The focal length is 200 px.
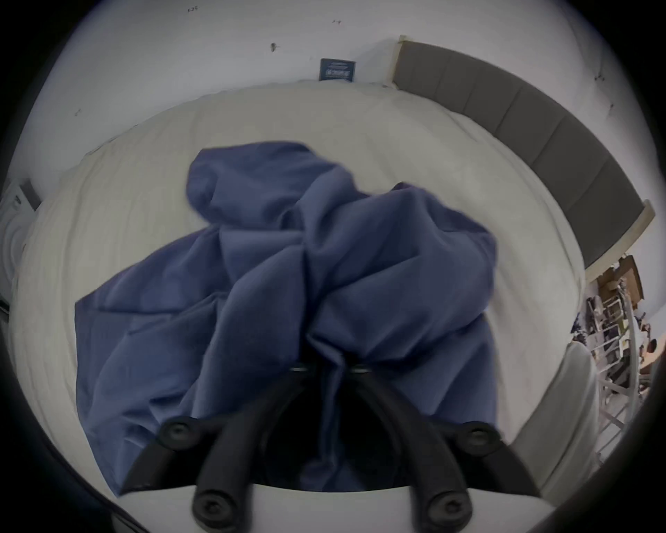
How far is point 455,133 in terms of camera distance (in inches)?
13.36

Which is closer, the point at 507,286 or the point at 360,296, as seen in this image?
the point at 360,296

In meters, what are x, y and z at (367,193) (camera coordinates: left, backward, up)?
(-0.034, -0.188, 0.075)

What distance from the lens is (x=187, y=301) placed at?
12.7cm

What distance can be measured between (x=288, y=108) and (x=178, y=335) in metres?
0.390

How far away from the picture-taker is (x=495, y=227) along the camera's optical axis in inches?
8.19

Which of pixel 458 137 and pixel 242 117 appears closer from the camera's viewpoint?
pixel 242 117

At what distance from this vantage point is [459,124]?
383 mm

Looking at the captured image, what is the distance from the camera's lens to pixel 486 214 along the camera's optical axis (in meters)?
0.215

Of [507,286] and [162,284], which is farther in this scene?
[507,286]

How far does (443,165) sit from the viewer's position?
0.251 metres

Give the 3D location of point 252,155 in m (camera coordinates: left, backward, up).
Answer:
(0.089, -0.185, 0.125)

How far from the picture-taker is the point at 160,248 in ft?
0.426

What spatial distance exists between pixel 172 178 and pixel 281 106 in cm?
26.0

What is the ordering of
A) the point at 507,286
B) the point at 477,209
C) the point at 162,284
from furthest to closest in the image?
the point at 477,209 > the point at 507,286 > the point at 162,284

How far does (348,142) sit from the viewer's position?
0.767 feet

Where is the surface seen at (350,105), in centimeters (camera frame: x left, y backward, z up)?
(-3.6, -32.2, 33.8)

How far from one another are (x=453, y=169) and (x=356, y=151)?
0.533 ft

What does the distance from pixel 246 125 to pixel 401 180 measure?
25.0 centimetres

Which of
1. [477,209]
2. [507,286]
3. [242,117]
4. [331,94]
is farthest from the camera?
[331,94]

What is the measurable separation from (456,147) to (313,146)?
0.292 metres

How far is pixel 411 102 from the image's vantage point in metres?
0.425

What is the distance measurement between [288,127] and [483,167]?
0.367 m
